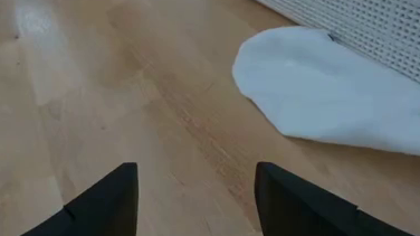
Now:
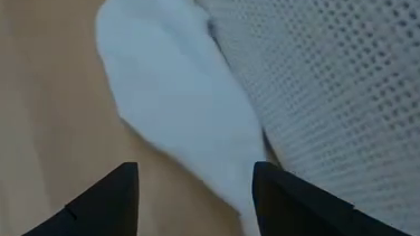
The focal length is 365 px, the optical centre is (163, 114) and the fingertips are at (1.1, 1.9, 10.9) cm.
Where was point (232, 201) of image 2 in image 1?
out of view
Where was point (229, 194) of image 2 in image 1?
out of view
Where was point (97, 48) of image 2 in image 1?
[242, 93]
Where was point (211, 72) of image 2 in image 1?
[351, 68]
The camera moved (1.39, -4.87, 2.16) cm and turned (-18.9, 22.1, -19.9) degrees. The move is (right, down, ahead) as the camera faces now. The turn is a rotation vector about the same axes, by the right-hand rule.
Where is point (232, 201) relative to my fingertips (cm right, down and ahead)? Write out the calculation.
In image 1: out of view, so can't triangulate
Depth ≈ 15.8 cm
Right of the camera = (x − centre x) × depth / focal length = (232 − 163) × 15.8 / 365 = 3.0 cm
Down from the camera = (y − centre y) × depth / focal length = (201 − 114) × 15.8 / 365 = 3.8 cm
From the fingertips = (right, down, depth) − fingertips = (3.0, 3.8, 15.8) − (1.1, 1.9, 10.9) = (1.9, 1.9, 4.9) cm
If I closed now, would that point be between the fingertips? no
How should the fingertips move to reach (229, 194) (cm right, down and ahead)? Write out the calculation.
In image 1: out of view, so can't triangulate
Depth ≈ 15.8 cm
Right of the camera = (x − centre x) × depth / focal length = (229 − 163) × 15.8 / 365 = 2.9 cm
Down from the camera = (y − centre y) × depth / focal length = (194 − 114) × 15.8 / 365 = 3.5 cm
From the fingertips = (right, down, depth) − fingertips = (2.9, 3.5, 15.8) − (1.1, 1.9, 10.9) = (1.8, 1.6, 4.9) cm
If I closed now, would that point be between the fingertips? no
